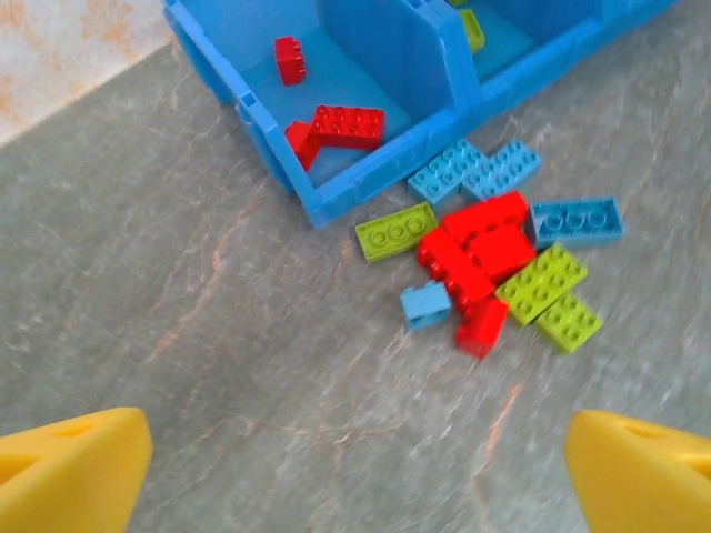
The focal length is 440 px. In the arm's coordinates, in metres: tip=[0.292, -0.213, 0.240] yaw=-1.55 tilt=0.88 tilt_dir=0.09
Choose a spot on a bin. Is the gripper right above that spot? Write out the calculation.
Bin: pixel (378, 167)
Going straight down, the gripper lands at: (388, 453)
Error right in the picture ≈ 0.002 m
Error up in the picture ≈ 0.199 m
Picture right, in the arm's axes = (cos(yaw), sin(yaw)) = (cos(-1.55), sin(-1.55)) = (0.021, -1.000)
Picture up, in the arm's axes = (-sin(yaw), cos(yaw)) = (1.000, 0.021)
Move = error right · picture right + error up · picture up = 0.002 · (0.021, -1.000) + 0.199 · (1.000, 0.021) = (0.199, 0.002) m
Goal = tip + move = (0.292, -0.213) + (0.199, 0.002) = (0.491, -0.211) m
Length of the move = √(0.199² + 0.002²) = 0.199 m
Lined up (within 0.02 m)? 0.199 ≥ 0.02, so no
